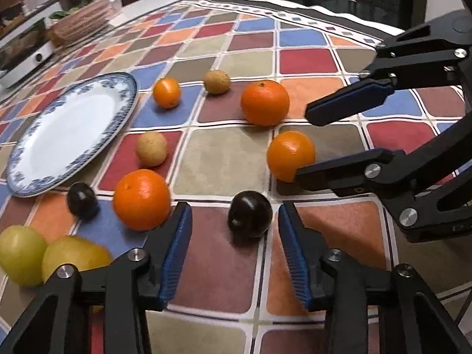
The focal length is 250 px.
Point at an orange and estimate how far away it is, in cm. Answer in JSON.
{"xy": [290, 156], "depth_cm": 14.5}
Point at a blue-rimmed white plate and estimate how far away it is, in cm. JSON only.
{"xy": [76, 130], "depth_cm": 25.8}
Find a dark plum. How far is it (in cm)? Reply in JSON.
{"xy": [250, 219], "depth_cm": 12.8}
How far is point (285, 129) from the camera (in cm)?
19.9
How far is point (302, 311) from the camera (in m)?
0.104
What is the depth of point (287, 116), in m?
0.210
